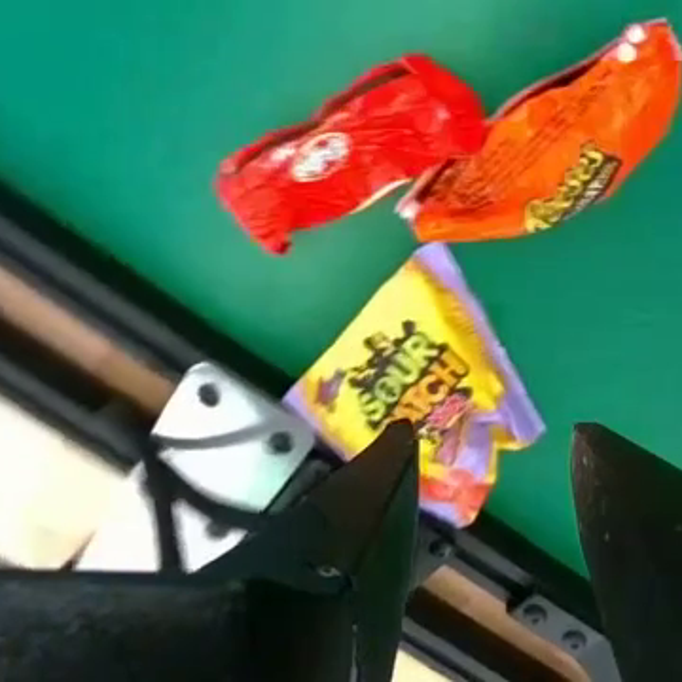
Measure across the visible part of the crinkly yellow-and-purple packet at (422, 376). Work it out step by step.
Physical span ≈ 7.1 cm
Edges: (356, 317), (505, 449)
Span in pixels = sqrt((505 - 356)^2 + (449 - 317)^2) = 199 px
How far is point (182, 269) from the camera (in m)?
0.220
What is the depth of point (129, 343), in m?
0.216
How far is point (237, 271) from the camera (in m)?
0.217
